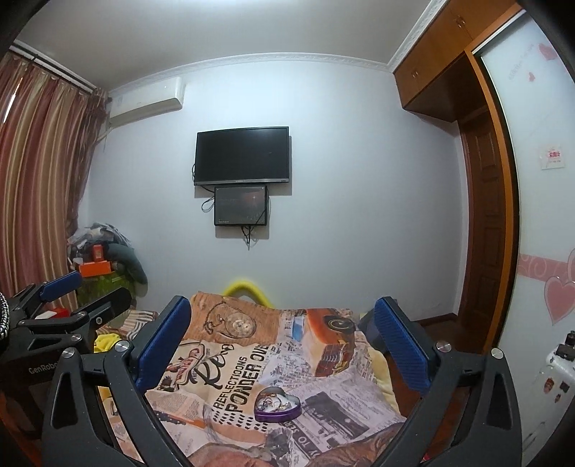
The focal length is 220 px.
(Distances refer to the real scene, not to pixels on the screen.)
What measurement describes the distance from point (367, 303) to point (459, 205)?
1354 mm

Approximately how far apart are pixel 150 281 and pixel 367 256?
6.164ft

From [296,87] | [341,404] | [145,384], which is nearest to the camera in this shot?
[145,384]

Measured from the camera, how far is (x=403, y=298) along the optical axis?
1.71 m

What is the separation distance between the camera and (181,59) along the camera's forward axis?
148.2cm

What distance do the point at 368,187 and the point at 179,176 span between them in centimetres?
156.1

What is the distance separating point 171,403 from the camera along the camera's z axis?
12.99 inches

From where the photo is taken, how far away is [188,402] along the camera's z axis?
1.160 ft

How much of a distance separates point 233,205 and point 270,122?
0.75 metres

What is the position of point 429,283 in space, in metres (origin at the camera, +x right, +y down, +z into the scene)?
(1.396, 0.435, 1.698)

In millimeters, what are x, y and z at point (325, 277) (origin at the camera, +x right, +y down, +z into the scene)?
(354, 318, 1703)

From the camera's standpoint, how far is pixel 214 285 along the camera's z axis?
67.84 inches

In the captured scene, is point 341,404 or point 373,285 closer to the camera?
point 341,404

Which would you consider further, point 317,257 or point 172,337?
point 317,257

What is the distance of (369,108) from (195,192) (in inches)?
65.51

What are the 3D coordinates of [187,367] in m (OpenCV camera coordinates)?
(-0.266, 0.372, 0.514)

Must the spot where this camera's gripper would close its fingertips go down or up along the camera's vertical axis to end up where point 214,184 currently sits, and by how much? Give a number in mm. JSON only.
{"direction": "up", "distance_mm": 440}

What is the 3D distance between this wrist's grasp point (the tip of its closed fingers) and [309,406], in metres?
0.44

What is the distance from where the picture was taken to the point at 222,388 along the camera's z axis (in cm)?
45.4

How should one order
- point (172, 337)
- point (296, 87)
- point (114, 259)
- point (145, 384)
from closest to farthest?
point (145, 384) < point (172, 337) < point (114, 259) < point (296, 87)

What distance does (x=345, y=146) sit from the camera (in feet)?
5.37

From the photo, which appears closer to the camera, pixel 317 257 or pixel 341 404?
pixel 341 404

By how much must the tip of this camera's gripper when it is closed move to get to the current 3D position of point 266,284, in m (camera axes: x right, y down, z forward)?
(-0.110, 0.335, 1.585)

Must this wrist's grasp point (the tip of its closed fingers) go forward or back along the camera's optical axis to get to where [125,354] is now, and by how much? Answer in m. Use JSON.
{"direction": "back", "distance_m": 0.064}

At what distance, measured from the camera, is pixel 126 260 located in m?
1.52

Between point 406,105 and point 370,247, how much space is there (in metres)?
1.36

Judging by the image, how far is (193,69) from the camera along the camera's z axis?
159.8cm
